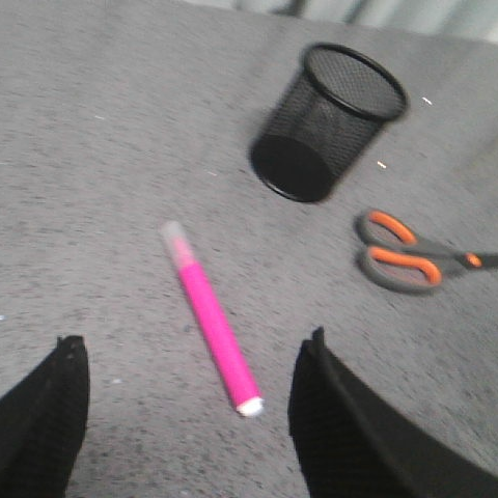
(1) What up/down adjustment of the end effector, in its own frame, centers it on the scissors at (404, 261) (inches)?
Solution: down by 3.5
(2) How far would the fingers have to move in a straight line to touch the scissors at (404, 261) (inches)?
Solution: 12.5
